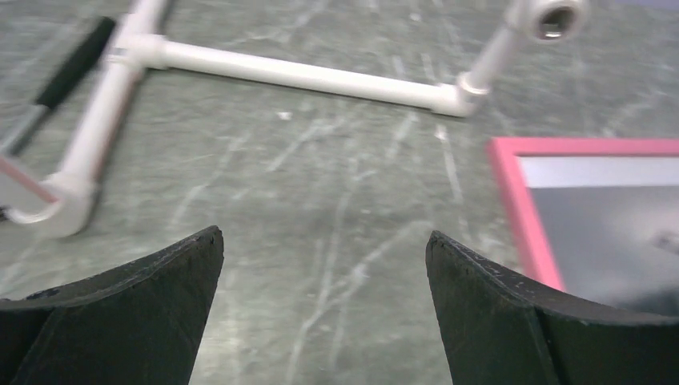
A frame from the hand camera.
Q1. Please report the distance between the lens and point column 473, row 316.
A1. Around 9.8 centimeters.

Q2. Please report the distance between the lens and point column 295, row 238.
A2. Around 31.5 centimeters.

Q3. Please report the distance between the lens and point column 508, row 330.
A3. Around 7.8 centimeters.

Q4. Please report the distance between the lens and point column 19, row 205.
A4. Around 22.9 centimeters.

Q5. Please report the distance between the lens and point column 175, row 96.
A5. Around 35.9 centimeters.

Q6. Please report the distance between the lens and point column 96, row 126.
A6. Around 30.4 centimeters.

